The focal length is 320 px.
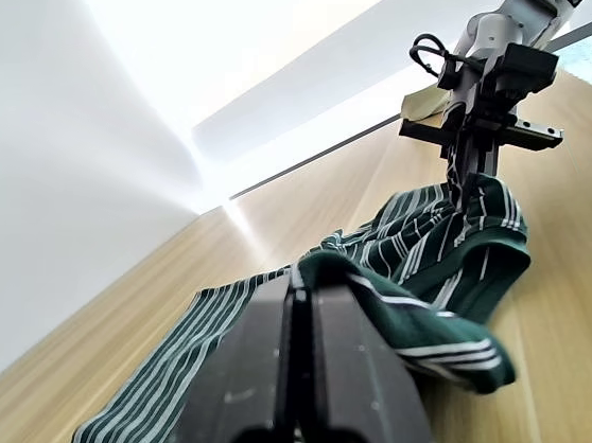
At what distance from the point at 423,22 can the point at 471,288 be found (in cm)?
77.1

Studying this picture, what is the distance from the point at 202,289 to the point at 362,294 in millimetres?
412

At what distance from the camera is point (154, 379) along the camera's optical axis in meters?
0.310

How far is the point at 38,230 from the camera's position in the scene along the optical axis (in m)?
0.711

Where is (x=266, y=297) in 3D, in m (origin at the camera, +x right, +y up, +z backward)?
(-0.008, -0.021, -0.086)

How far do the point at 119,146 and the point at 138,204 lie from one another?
15.9cm

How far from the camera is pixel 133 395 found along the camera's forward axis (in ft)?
0.997

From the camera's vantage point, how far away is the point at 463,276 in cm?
22.0

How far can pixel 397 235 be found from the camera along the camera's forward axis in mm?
304

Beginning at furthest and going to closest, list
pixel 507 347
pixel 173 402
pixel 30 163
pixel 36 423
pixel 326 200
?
pixel 30 163 > pixel 326 200 > pixel 36 423 > pixel 173 402 > pixel 507 347

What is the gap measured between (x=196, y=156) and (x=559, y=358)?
1.075m

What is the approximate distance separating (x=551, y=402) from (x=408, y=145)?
1.628 feet

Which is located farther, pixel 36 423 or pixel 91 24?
pixel 91 24

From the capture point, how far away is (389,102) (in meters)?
0.861

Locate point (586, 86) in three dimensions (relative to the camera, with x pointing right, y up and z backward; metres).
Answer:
(0.380, 0.177, -0.429)

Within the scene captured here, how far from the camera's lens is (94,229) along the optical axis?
0.799m

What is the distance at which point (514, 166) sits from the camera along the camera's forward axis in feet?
1.107

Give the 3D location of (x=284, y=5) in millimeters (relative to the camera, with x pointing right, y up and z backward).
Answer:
(-27, 520, -823)

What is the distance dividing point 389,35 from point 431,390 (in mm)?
833

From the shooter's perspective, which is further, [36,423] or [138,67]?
[138,67]

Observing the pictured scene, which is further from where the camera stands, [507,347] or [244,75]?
[244,75]

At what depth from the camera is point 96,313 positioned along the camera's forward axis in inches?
24.76

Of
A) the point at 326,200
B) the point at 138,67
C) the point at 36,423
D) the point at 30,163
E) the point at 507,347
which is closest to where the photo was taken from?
the point at 507,347
